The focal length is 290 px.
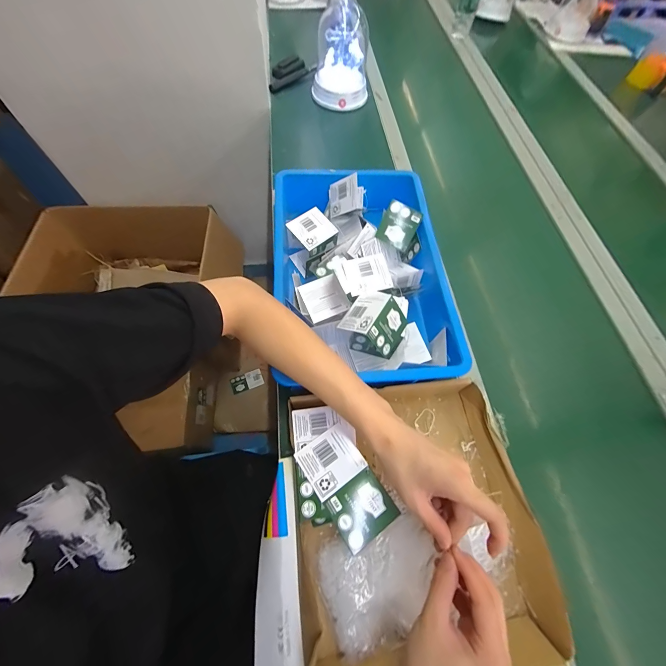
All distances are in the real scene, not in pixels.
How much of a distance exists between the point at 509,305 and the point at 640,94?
78.2cm

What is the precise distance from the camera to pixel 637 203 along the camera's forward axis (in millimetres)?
1205

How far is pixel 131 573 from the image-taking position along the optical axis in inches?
13.91

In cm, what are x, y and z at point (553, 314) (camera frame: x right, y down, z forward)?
(84.3, -7.2, 110.5)

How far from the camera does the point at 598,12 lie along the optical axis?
1060 millimetres

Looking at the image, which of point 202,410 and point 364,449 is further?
point 202,410

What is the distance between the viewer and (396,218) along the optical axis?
51.5 cm

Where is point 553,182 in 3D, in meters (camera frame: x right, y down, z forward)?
(0.538, -0.367, 0.705)

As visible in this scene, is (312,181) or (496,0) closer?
(312,181)

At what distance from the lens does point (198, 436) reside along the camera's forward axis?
0.971 metres

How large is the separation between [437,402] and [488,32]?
5.130ft

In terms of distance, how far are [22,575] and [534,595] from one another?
0.507 metres

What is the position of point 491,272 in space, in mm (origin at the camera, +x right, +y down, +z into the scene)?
(703, -269, 1286)

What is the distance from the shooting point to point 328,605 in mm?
332

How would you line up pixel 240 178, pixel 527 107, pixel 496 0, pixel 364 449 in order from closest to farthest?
pixel 364 449 < pixel 240 178 < pixel 496 0 < pixel 527 107

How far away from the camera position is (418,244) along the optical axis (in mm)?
532

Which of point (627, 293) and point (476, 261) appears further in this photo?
point (476, 261)

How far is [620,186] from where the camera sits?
1330mm

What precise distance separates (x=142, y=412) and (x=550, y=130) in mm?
2005

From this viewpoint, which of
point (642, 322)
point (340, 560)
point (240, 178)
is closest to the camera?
point (340, 560)

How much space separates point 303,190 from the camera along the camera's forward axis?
565 millimetres

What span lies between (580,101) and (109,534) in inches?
73.10

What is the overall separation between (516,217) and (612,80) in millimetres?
574
